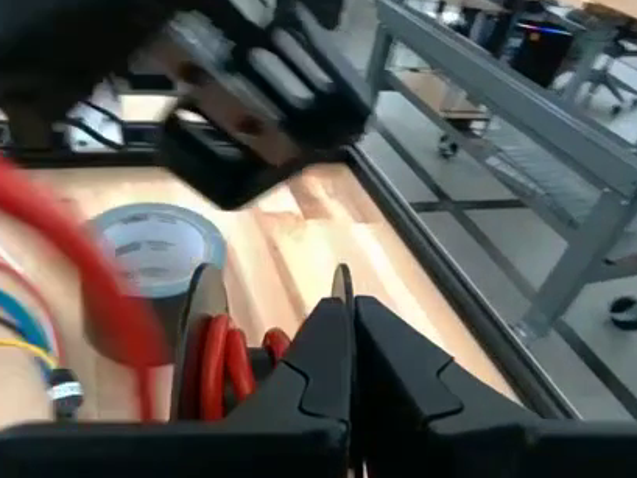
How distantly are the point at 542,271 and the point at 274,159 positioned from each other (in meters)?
1.970

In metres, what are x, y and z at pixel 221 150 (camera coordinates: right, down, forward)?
(-0.029, -0.026, 0.148)

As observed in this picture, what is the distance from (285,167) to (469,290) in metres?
0.386

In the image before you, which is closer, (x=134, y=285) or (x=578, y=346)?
(x=134, y=285)

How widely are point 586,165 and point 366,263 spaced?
3.043 ft

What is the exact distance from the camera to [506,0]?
1.881m

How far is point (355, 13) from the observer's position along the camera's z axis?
157.42 inches

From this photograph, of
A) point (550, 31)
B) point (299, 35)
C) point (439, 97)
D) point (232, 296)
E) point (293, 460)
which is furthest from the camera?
point (550, 31)

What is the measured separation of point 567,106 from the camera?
1.301 meters

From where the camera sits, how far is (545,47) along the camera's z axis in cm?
297.4

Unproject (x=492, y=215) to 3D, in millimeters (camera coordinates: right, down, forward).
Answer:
(740, -101, 2165)

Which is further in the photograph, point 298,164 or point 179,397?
point 298,164

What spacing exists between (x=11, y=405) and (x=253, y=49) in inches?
12.27

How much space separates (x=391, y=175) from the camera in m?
2.272

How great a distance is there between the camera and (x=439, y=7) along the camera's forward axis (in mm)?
1715

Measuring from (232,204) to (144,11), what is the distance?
0.066 metres

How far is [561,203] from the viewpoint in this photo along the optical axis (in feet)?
4.457

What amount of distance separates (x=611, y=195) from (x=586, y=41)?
2.202 metres

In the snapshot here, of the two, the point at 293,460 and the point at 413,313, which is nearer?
the point at 293,460

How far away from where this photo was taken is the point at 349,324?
89 mm

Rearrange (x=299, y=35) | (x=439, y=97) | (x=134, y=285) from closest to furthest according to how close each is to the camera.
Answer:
(x=299, y=35)
(x=134, y=285)
(x=439, y=97)

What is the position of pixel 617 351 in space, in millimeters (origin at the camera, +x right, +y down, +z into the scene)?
(944, 354, 1617)

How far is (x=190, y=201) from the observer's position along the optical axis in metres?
0.534
